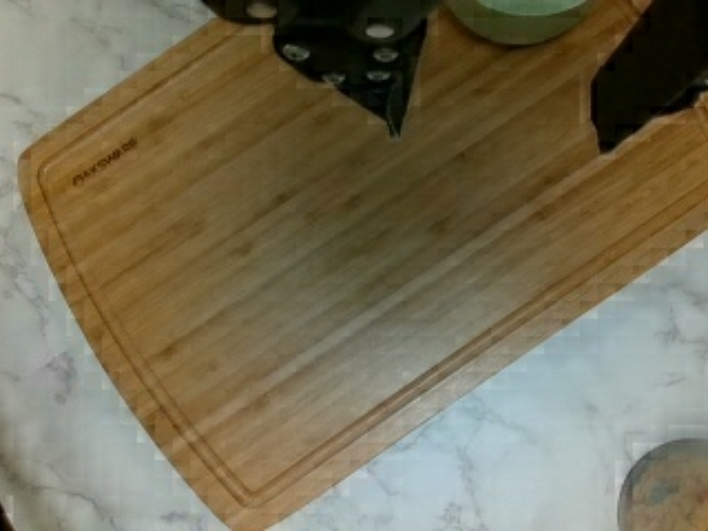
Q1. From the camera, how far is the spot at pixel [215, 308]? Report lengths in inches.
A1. 17.2

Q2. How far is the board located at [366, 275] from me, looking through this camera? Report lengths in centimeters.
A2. 43.4

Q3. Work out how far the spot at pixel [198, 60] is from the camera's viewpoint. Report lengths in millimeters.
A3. 461

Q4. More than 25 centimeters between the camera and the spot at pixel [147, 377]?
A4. Yes

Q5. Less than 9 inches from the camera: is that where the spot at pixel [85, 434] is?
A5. No

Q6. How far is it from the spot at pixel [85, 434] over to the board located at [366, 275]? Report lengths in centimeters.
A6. 21.1

